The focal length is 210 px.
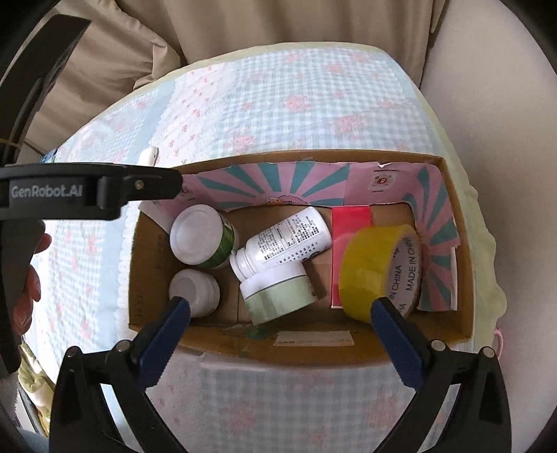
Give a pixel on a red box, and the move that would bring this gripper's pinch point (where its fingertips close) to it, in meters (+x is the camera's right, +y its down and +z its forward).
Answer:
[350,223], offset (0.072, -0.052, 0.082)

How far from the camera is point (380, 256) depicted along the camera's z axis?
154 mm

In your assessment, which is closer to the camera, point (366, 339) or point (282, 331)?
point (366, 339)

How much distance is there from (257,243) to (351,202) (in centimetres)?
11.4

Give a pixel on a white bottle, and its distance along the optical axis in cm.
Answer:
(282,242), 21.3 cm

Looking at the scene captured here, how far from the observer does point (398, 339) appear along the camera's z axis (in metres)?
0.07

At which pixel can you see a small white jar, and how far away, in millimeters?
(195, 291), 212 millimeters

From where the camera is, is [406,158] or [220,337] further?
[220,337]

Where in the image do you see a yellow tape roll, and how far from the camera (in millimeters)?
(379, 272), 150 millimeters

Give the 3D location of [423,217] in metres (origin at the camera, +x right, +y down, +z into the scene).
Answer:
(0.161, -0.024, 0.200)

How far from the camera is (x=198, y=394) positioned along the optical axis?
0.712 feet

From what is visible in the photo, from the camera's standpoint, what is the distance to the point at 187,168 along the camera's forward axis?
0.20 metres

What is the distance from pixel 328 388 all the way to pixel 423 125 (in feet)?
1.38

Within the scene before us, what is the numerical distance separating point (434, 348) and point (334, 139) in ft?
0.98

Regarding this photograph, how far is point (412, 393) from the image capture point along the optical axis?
0.565ft

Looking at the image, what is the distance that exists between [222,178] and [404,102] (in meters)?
0.36

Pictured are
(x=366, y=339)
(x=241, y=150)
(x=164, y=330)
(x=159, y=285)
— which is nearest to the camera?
(x=164, y=330)

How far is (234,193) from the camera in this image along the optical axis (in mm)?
237

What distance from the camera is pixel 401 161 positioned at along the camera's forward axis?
163mm

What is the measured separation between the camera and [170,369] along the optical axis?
0.24 metres

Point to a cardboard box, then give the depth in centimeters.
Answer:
(313, 345), 15.5 centimeters

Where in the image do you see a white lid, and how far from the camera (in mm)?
(200, 235), 215 mm

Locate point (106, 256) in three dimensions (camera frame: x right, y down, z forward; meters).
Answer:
(-0.333, 0.034, 0.311)
